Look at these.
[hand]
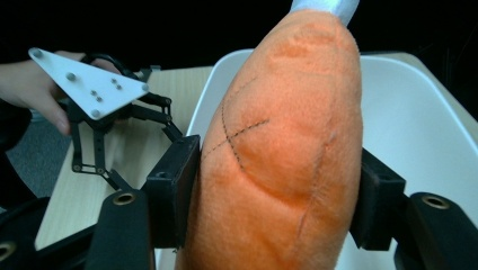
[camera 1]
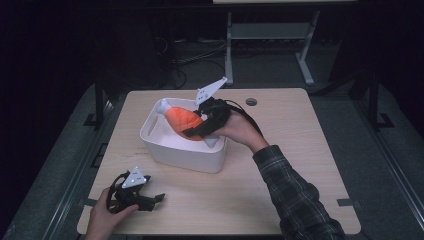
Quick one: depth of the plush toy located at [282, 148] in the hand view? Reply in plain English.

It's about 6.3 cm away.

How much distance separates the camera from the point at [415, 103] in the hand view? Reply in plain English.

Maybe 22.2 cm.

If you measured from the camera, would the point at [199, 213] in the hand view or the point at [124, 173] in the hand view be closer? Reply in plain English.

The point at [199, 213] in the hand view is closest.

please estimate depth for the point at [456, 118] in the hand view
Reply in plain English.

18.6 cm from the camera.

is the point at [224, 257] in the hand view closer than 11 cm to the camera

Yes.

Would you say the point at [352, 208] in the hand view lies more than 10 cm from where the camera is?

No.

